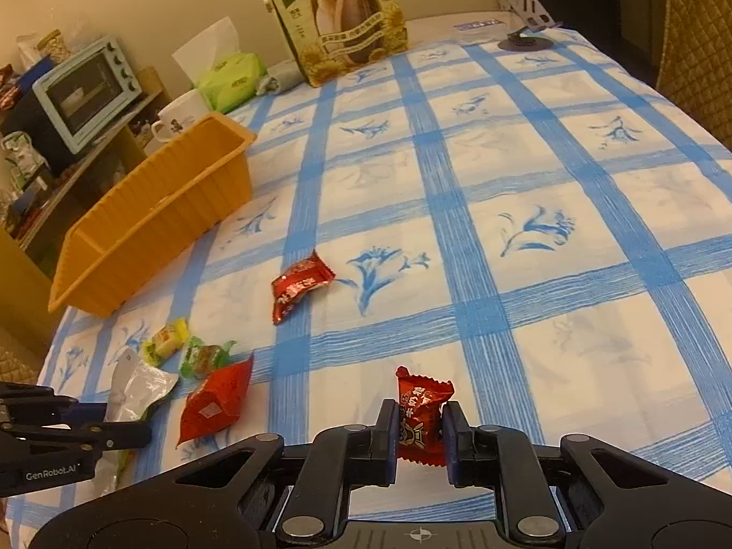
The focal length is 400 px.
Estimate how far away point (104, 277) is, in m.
0.300
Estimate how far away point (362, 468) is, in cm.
8.8
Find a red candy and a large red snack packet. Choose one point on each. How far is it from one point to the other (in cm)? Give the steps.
Red candy: at (309, 273), depth ≈ 26.7 cm
Large red snack packet: at (422, 394), depth ≈ 13.8 cm
Gap across the image ≈ 9.5 cm
Depth gap = 26.7 − 13.8 = 12.9 cm
Straight-line distance = √(gap across the image² + depth gap²) = √(9.5² + 12.9²) = 16.0 cm
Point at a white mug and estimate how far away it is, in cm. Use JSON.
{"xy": [184, 111], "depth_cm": 52.1}
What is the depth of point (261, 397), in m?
0.230
